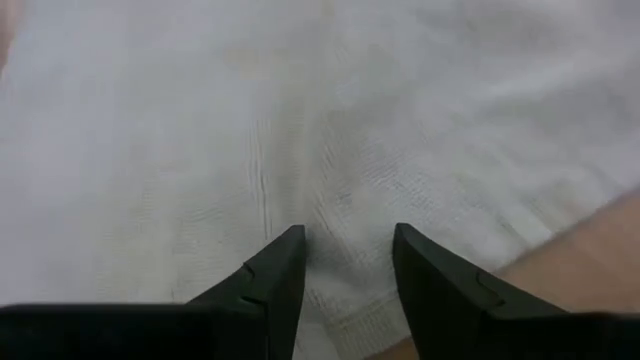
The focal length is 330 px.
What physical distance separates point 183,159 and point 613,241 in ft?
0.525

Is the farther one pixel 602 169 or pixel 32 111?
pixel 32 111

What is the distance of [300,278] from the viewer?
8.9 centimetres

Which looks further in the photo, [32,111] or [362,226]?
[32,111]

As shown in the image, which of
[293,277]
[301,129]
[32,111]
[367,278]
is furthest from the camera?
[32,111]

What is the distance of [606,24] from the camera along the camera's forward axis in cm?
13.0

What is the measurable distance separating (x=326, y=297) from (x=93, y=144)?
12.9 cm

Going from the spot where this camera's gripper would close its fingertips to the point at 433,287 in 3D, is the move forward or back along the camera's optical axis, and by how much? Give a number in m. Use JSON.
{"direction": "back", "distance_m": 0.033}

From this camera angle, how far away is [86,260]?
5.12 inches

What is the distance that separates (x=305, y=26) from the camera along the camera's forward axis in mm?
154

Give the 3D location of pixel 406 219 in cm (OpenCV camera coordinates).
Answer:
(3.0, 1.4, 11.5)

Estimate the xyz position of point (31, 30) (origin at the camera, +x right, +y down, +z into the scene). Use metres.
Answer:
(-0.169, -0.088, 0.187)

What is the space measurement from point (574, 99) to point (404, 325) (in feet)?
0.347

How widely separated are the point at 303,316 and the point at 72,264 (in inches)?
3.86

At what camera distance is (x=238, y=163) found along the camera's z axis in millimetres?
135

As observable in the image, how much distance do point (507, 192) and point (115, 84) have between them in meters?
0.182

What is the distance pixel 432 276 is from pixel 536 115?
86 millimetres

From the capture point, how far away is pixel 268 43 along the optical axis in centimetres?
15.5

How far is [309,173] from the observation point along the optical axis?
12.7 centimetres

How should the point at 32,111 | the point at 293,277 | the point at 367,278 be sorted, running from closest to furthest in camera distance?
the point at 293,277, the point at 367,278, the point at 32,111

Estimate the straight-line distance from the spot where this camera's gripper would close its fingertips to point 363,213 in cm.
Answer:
1.1

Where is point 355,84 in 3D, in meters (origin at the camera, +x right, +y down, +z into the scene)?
(0.014, -0.041, 0.136)

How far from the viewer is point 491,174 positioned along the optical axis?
4.53 inches

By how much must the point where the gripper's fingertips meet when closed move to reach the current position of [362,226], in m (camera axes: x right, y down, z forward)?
(0.004, -0.003, 0.006)

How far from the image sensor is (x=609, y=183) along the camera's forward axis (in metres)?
0.110

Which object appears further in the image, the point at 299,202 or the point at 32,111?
the point at 32,111

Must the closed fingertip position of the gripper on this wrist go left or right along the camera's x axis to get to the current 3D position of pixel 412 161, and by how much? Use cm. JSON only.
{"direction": "right", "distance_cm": 2.3}
